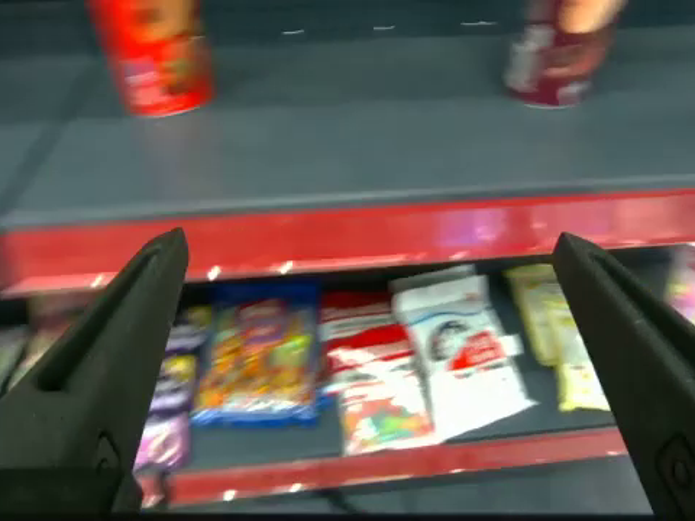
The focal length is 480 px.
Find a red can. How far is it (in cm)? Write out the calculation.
Position in the image: (562, 48)
Endpoints: (523, 34), (601, 60)
Span in pixels = √((601 - 523)² + (60 - 34)²) = 82 px
Actual span ≈ 6.5 cm
Distance = focal length × actual span / span in pixels = 480 × 6.5 / 82 = 38.0 cm
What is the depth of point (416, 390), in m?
0.65
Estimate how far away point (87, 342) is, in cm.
8.7
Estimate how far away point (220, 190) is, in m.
0.33
